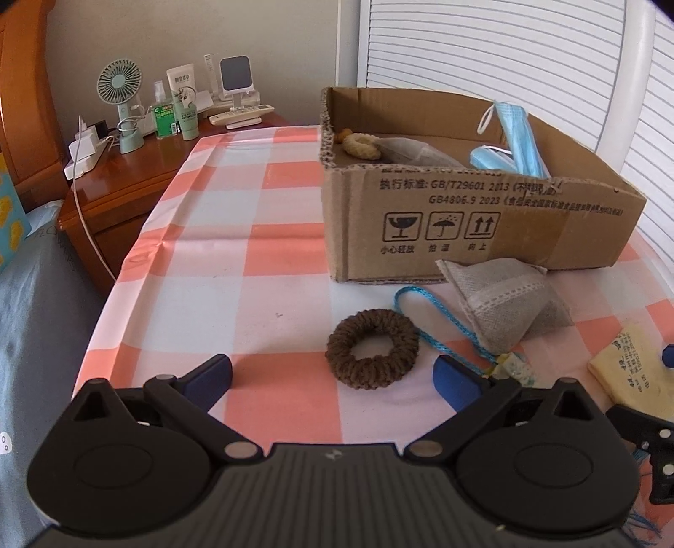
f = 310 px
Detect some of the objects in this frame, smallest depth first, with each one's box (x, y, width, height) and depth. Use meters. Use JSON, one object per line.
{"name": "brown hair tie", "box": [325, 309, 94, 81], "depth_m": 0.142}
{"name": "blue string", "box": [393, 286, 104, 89], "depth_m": 0.151}
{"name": "gray mesh tea bag", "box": [436, 258, 137, 97], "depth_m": 0.152}
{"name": "cardboard box", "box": [321, 88, 325, 194], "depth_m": 0.158}
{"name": "blue face mask", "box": [477, 102, 73, 76], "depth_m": 0.214}
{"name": "gray mesh tea bag", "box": [375, 137, 89, 31], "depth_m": 0.251}
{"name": "blue face mask", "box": [470, 145, 48, 28], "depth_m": 0.258}
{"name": "green handheld fan", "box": [97, 59, 47, 95], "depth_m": 0.429}
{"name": "white power strip", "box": [64, 137, 47, 43], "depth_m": 0.458}
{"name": "green bottle", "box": [151, 81, 26, 58], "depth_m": 0.512}
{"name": "white phone stand", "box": [219, 56, 43, 73], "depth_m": 0.522}

